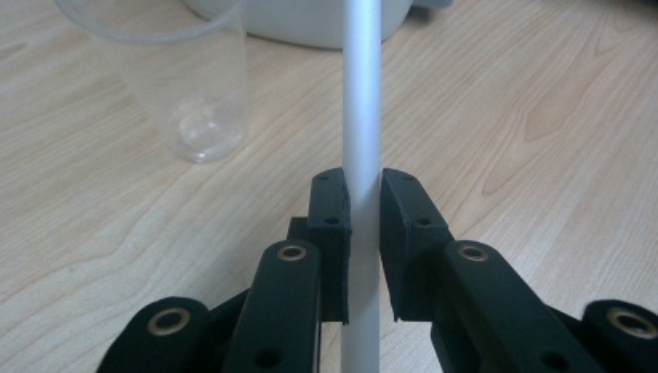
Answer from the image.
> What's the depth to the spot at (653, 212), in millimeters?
218 millimeters
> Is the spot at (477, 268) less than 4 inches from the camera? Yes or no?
Yes
